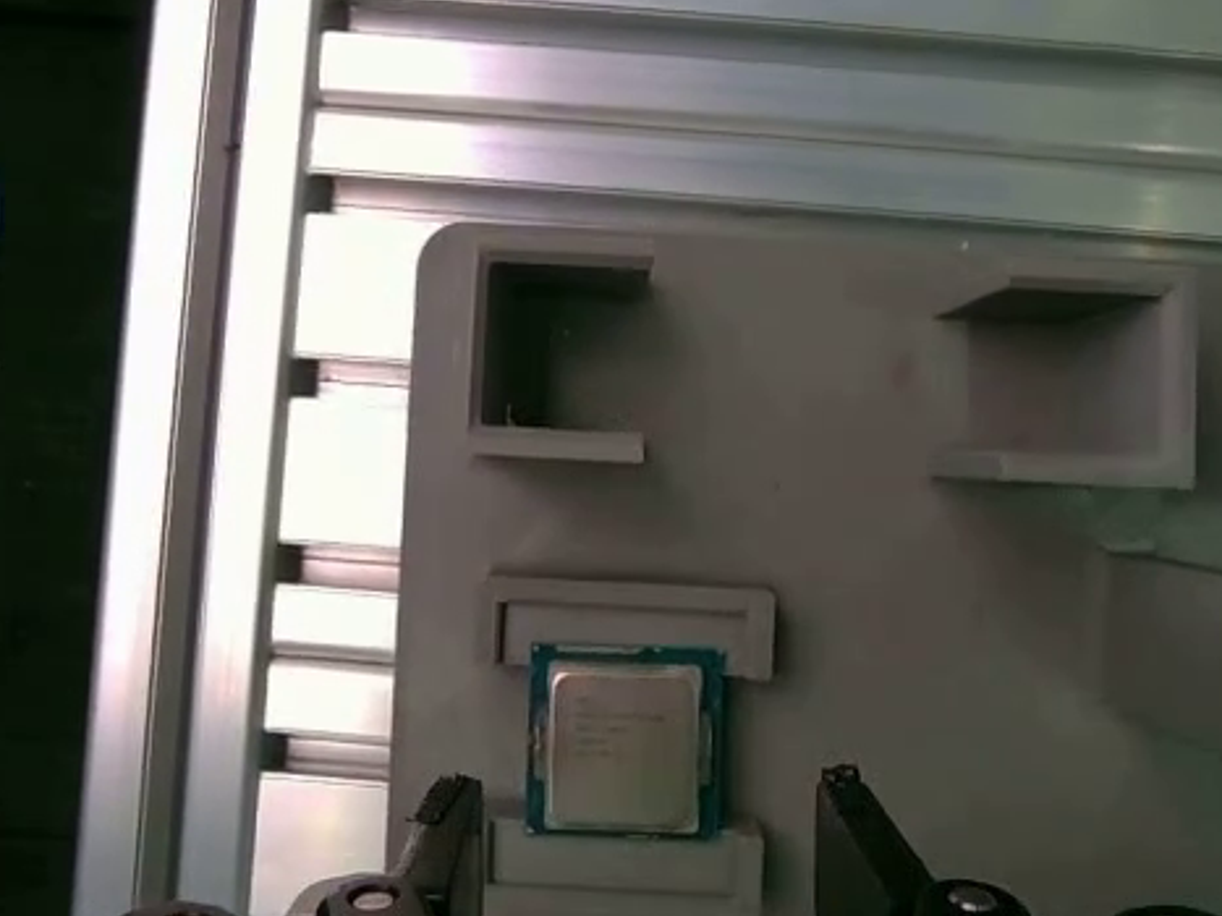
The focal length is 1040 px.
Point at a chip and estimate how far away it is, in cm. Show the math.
Location: (624, 757)
Edges: (623, 834), (628, 648)
Span in pixels = sqrt((628 - 623)**2 + (834 - 648)**2) = 186 px
True span ~ 3.5 cm
Distance = focal length * true span / span in pixels = 1040 * 3.5 / 186 = 19.6 cm
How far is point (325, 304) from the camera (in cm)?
22.3
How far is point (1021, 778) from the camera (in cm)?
21.1
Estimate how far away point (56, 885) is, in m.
1.064
